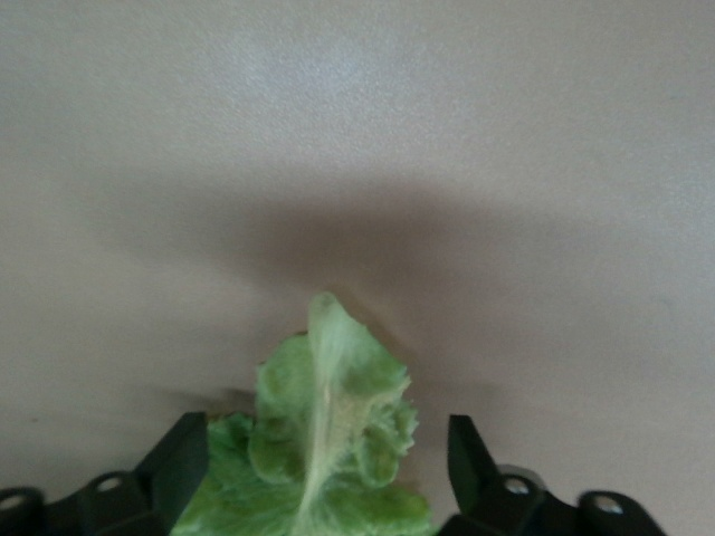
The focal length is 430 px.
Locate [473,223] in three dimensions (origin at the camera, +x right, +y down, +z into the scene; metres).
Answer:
(0.040, -0.016, 0.153)

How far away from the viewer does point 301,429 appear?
0.16 metres

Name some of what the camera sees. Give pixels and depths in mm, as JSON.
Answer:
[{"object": "leaf", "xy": [331, 448], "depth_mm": 150}]

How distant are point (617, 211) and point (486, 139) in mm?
54

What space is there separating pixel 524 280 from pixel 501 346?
27 millimetres

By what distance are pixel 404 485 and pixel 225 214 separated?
130 millimetres

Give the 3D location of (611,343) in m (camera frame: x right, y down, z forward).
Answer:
(0.096, 0.028, 0.164)

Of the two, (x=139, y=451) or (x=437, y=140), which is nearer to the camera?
(x=437, y=140)

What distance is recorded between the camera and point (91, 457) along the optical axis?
174mm

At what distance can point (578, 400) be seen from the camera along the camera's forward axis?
169 millimetres

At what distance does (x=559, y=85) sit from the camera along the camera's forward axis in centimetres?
14.2

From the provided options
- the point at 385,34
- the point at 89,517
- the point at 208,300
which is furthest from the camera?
the point at 208,300

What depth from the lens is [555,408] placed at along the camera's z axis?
0.558 feet

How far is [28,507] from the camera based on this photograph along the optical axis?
97 millimetres

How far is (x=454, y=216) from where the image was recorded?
152 millimetres

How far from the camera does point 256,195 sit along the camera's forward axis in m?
0.15

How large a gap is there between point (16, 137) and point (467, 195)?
0.507ft

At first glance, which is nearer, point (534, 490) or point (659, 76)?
point (534, 490)
